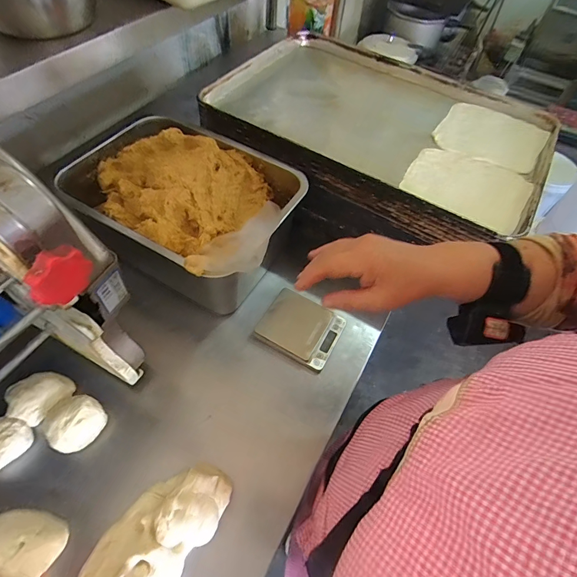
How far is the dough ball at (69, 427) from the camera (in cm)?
47.7
